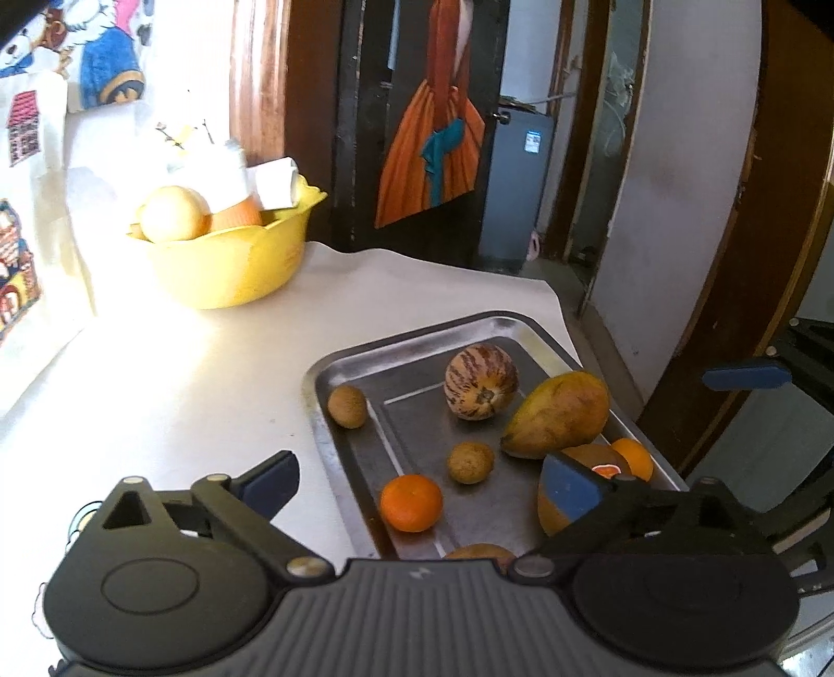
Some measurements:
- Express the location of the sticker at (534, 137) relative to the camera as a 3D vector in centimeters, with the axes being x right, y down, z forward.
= (51.8, -102.1, 151.4)
